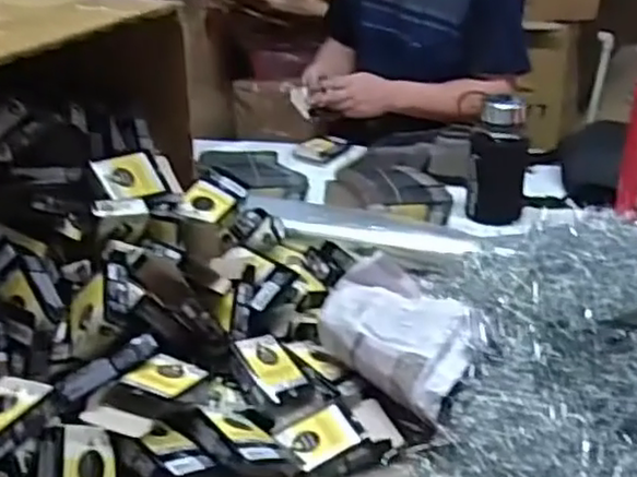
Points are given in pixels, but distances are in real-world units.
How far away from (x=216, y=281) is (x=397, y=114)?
0.813m

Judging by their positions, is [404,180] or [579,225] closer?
[579,225]

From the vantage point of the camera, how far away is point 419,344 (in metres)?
0.609

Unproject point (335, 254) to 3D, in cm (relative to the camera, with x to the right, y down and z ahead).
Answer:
(2.0, 1.9, 80.9)

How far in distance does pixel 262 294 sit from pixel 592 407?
12.47 inches

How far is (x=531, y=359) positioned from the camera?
0.581 m

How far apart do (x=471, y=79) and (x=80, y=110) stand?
82.0cm

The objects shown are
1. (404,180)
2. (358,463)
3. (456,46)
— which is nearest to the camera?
(358,463)

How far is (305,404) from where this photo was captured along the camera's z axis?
630 mm

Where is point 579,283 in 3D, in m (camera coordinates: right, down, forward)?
(0.224, 0.038, 0.600)

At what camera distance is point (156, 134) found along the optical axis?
2.695ft

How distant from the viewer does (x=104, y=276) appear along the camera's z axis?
60.1 cm

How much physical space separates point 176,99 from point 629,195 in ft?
1.949

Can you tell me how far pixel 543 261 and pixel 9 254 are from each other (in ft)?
1.534

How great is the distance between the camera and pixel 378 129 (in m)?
1.464

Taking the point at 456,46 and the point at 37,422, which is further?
the point at 456,46

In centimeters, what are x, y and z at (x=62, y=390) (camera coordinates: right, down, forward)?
(-19.6, 11.7, 55.6)

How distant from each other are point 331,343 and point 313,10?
1.871 m

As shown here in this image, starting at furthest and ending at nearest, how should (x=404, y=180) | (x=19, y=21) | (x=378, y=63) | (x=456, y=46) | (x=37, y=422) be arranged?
(x=378, y=63), (x=456, y=46), (x=404, y=180), (x=19, y=21), (x=37, y=422)

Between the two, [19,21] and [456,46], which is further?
[456,46]

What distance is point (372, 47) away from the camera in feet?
4.888

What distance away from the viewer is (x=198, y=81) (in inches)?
107.30

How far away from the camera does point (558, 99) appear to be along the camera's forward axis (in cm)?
244.5
